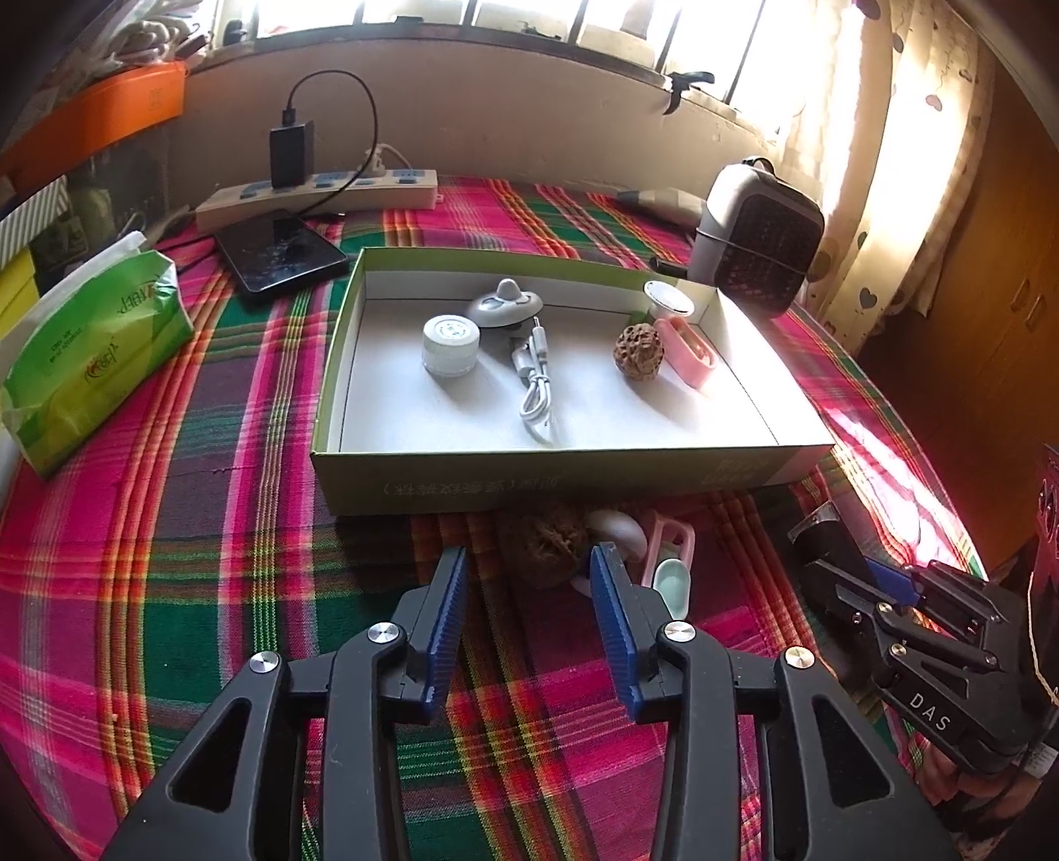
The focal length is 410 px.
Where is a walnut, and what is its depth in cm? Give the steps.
Location: (637, 351)
Endpoints: (613, 352), (663, 352)
Span in pixels = 663 - 613 = 50 px
True span ≈ 2.6 cm
Distance from the camera = focal length × true span / span in pixels = 410 × 2.6 / 50 = 21.3 cm
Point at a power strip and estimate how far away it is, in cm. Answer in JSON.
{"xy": [398, 189], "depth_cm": 31.0}
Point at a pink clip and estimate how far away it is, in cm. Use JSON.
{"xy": [689, 351], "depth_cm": 21.9}
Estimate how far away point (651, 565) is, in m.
0.130
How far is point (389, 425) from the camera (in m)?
0.164
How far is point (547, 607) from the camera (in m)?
0.133
